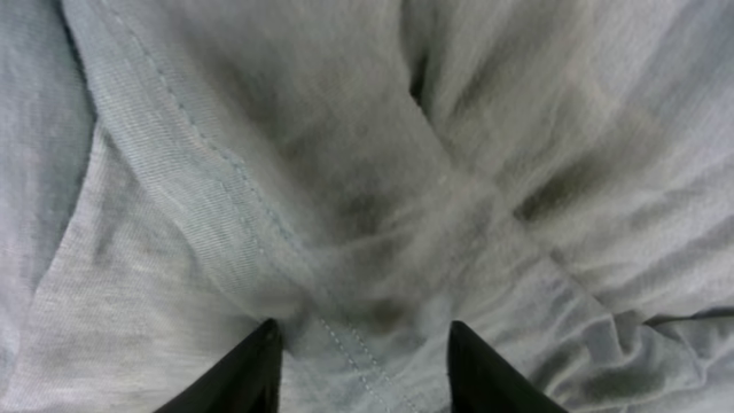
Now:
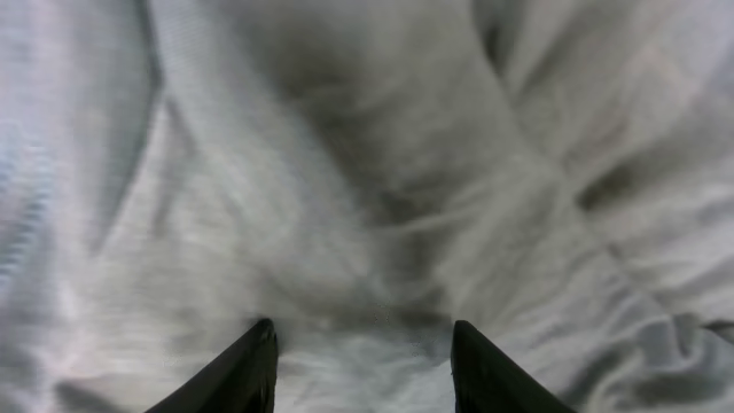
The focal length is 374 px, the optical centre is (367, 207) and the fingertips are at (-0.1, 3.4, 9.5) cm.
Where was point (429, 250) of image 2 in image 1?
[370, 267]
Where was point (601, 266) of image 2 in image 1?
[544, 272]
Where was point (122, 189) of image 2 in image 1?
[64, 223]
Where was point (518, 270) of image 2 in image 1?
[464, 280]
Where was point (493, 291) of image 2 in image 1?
[441, 301]
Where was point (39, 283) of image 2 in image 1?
out of view
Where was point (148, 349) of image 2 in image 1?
[98, 377]
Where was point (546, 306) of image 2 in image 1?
[493, 313]
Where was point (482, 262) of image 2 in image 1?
[427, 274]
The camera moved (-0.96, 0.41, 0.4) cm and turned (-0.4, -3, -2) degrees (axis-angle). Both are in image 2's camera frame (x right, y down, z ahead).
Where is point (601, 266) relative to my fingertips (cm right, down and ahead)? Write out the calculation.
Same point in image 1: (544, 272)
Lens distortion: small
Without the rotation = (544, 272) rotated by (0.4, 3, 2) degrees = (566, 278)
Shift in x = 566 − 601 = -35 px
Pixels from centre = 566 − 367 = 199 px
Depth = (focal length × move right − pixels from centre × move ahead) ÷ shift = (374 × (-0.96) − 199 × 0.4) ÷ (-35) = (-359.04 − 79.6) ÷ (-35) = -438.64 ÷ (-35) = 12.5 cm
Right of the camera = (x − centre x) × depth ÷ focal length = (601 − 367) × 12.5 ÷ 374 = 7.8 cm
Down from the camera = (y − centre y) × depth ÷ focal length = (266 − 207) × 12.5 ÷ 374 = 2.0 cm
Offset = (right, down, depth) − fingertips = (7.8, 2.0, 12.5) − (-0.1, 3.4, 9.5) = (7.9, -1.4, 3.0) cm
Between the fingers? no
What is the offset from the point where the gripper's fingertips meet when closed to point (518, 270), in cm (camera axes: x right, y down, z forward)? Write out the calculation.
Same point in image 1: (464, 280)
Lens distortion: small
Without the rotation = (464, 280) rotated by (0.4, 3, 2) degrees = (482, 282)
Shift in x = 482 − 518 = -36 px
Pixels from centre = 482 − 367 = 115 px
Depth = (focal length × move right − pixels from centre × move ahead) ÷ shift = (374 × (-0.96) − 115 × 0.4) ÷ (-36) = (-359.04 − 46) ÷ (-36) = -405.04 ÷ (-36) = 11.3 cm
Right of the camera = (x − centre x) × depth ÷ focal length = (518 − 367) × 11.3 ÷ 374 = 4.6 cm
Down from the camera = (y − centre y) × depth ÷ focal length = (270 − 207) × 11.3 ÷ 374 = 1.9 cm
Offset = (right, down, depth) − fingertips = (4.6, 1.9, 11.3) − (-0.1, 3.4, 9.5) = (4.7, -1.5, 1.8) cm
Between the fingers? no
